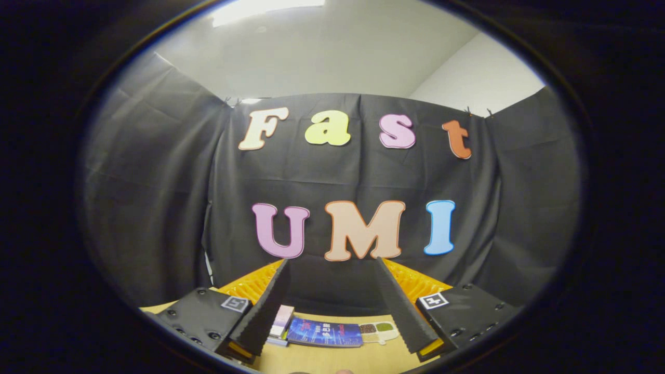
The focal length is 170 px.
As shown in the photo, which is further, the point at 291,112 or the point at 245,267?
the point at 291,112

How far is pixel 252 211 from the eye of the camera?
32.53 inches

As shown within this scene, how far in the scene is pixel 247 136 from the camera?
89.4 centimetres

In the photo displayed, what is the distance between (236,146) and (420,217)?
114.7 centimetres

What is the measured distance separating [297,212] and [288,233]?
0.428 ft

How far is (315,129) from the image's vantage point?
877mm

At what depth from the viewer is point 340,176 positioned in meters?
0.817

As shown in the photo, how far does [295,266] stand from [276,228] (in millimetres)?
242

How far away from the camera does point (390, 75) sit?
74.20 inches

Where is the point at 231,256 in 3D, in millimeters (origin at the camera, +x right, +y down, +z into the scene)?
(-589, 409, 771)

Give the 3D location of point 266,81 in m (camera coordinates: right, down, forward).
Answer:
(-1.097, -2.018, 1.941)

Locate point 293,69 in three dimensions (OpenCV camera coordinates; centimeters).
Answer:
(-61.4, -207.2, 176.4)

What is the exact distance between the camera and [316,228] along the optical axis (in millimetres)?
786

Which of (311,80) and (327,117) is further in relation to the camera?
(311,80)

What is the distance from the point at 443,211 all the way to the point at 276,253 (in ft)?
2.962

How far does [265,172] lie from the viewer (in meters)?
0.850

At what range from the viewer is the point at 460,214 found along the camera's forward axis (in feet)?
2.475

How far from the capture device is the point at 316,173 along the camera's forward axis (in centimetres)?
82.6

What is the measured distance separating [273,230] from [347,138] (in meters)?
0.668

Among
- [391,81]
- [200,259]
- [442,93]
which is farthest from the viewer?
[391,81]

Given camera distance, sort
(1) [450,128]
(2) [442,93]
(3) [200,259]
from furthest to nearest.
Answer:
(2) [442,93], (1) [450,128], (3) [200,259]

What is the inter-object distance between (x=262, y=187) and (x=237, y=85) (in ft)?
8.327
